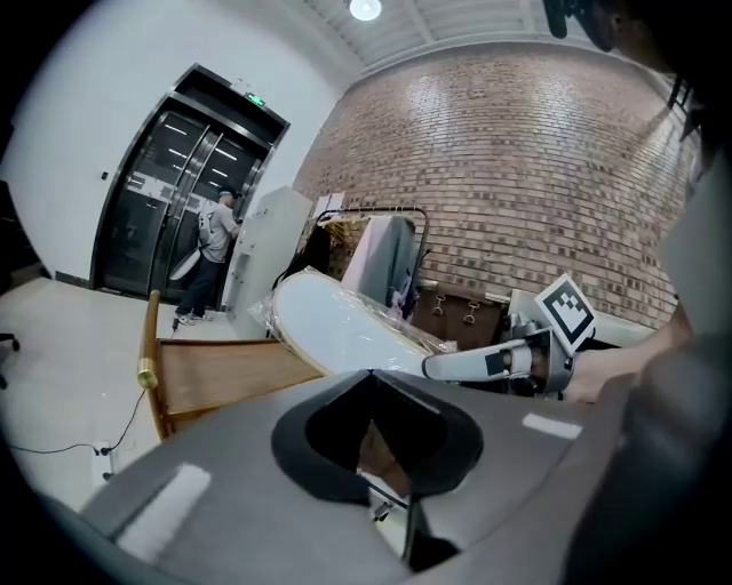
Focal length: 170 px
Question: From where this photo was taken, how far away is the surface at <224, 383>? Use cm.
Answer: 31.1cm

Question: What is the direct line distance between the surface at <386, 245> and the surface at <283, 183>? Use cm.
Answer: 274.8cm

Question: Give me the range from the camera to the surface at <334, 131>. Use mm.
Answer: 2204mm

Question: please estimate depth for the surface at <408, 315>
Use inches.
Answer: 34.2in

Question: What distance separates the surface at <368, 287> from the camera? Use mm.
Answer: 735mm

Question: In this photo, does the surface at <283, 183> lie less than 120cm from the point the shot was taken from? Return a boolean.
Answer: False

